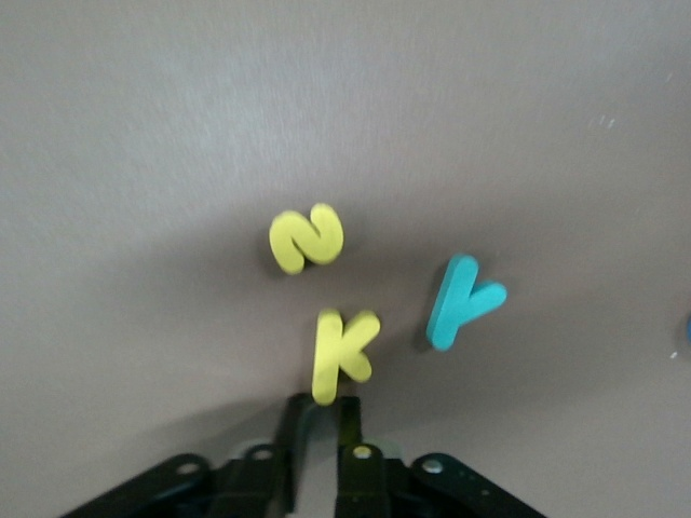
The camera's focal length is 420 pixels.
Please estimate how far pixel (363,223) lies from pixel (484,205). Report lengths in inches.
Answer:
1.8
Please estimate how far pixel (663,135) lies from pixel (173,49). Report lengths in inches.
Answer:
7.1
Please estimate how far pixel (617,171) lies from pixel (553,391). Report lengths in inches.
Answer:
3.6
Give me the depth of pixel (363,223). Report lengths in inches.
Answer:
5.9
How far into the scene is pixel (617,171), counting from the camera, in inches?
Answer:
6.2
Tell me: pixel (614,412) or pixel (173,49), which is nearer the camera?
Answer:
pixel (173,49)
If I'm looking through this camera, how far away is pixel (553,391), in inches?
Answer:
6.7
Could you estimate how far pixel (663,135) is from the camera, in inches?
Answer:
6.2
